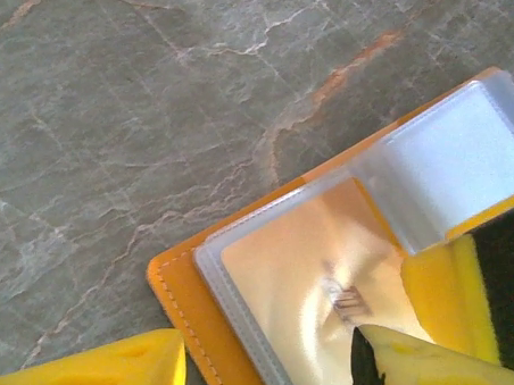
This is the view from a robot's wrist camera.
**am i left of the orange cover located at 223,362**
No

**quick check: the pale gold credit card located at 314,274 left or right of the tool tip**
Should be right.

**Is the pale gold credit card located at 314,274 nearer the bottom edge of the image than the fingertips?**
No.

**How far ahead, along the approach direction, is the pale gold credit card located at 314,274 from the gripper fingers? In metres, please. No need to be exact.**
Approximately 0.04 m.

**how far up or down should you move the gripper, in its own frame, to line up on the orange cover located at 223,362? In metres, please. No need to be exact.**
Move 0.03 m down.

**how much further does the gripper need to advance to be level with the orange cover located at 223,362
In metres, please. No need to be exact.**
I'd say 0.02 m.

